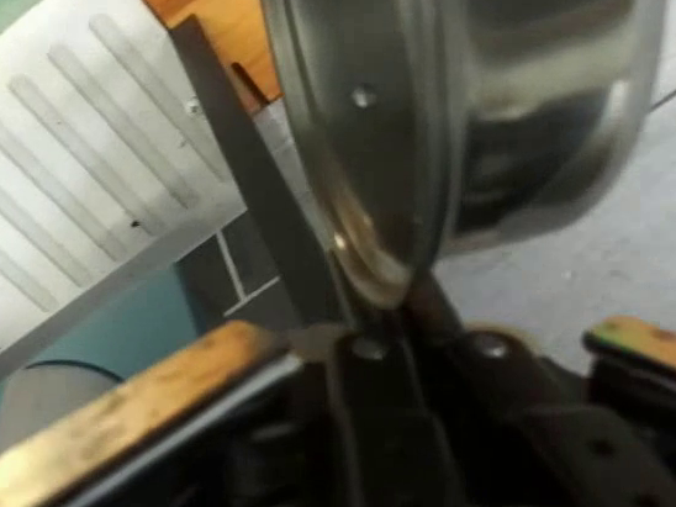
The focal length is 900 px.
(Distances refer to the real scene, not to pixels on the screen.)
Let me check the distance from point (x=183, y=195) to point (x=5, y=8).
The distance from point (x=183, y=195) to point (x=5, y=8) is 101 mm.

Is it point (x=632, y=468) or point (x=143, y=53) that's closer to the camera?
From the camera's viewpoint, the closer of point (x=632, y=468) and point (x=143, y=53) is point (x=632, y=468).

Guess how far point (x=5, y=8) is from the lens.
Point (x=5, y=8) has a depth from the camera of 330 mm.

